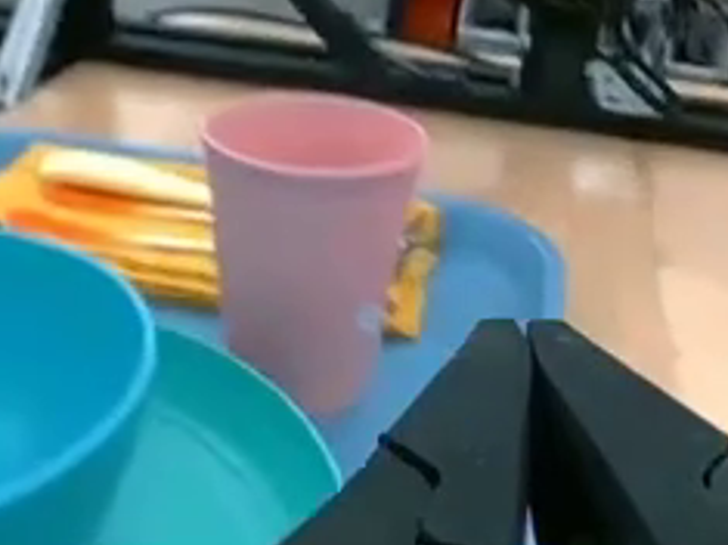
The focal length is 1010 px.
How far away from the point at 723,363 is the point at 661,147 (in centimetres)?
30.4

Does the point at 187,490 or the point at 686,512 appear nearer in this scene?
the point at 686,512

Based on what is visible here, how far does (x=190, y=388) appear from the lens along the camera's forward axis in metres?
0.35

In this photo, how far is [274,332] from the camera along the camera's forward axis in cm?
35.8

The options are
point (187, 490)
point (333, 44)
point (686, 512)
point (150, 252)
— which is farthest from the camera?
point (333, 44)

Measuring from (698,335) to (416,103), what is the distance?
13.24 inches

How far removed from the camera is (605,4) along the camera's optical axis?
0.69 meters

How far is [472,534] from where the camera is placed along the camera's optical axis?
6.3 cm

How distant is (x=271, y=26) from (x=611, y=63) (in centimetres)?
29.0

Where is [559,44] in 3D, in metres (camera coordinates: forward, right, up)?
(0.722, 0.143, 0.166)

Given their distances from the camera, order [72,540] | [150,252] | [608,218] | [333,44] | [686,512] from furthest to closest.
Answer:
1. [333,44]
2. [608,218]
3. [150,252]
4. [72,540]
5. [686,512]

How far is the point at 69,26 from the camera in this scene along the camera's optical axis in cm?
76.5

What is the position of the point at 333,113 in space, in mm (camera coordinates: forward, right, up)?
(385, -11, 61)

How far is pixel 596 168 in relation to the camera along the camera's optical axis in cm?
67.4

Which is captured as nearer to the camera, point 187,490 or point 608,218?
point 187,490

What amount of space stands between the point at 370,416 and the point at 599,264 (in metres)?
0.20

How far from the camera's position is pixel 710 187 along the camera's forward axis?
25.83 inches

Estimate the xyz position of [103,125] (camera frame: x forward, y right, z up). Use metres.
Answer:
(0.657, -0.167, 0.096)

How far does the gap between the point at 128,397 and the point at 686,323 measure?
32.4 centimetres

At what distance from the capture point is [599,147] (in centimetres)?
71.5

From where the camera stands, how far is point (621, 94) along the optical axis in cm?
73.7
